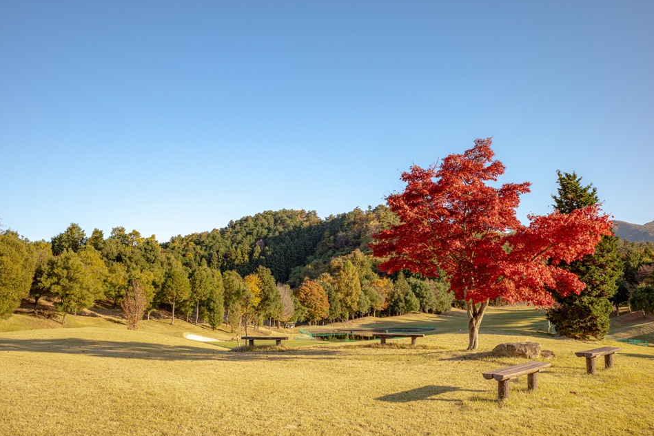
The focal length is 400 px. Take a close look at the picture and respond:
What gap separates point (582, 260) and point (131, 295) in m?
40.1

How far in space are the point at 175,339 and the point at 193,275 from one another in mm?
37961

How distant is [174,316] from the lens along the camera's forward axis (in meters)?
63.8

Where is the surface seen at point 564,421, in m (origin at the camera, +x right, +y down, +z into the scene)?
(4.66, 3.98, 7.76)

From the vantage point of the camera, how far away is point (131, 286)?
52098 millimetres

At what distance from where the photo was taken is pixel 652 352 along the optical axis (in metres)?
18.4

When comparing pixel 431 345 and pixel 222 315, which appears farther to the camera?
pixel 222 315

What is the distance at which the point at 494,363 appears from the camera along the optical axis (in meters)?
14.2

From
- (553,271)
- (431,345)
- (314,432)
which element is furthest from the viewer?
(431,345)

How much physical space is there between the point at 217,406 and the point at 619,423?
27.4 ft

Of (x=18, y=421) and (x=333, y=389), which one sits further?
(x=333, y=389)

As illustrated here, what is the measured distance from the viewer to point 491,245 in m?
15.7

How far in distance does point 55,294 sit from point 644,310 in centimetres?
7007

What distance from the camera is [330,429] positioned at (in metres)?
7.49

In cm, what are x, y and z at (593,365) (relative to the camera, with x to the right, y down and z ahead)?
(821, 454, 1217)

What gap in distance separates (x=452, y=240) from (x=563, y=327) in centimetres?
1511

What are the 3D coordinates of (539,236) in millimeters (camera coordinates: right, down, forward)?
(8059, 708, 14952)

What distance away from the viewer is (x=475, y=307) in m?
18.2

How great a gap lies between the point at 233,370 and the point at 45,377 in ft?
18.4

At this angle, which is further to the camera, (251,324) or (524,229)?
(251,324)

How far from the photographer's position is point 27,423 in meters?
7.90

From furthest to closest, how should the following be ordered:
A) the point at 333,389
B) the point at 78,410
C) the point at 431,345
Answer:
1. the point at 431,345
2. the point at 333,389
3. the point at 78,410

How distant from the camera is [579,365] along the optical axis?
1353cm
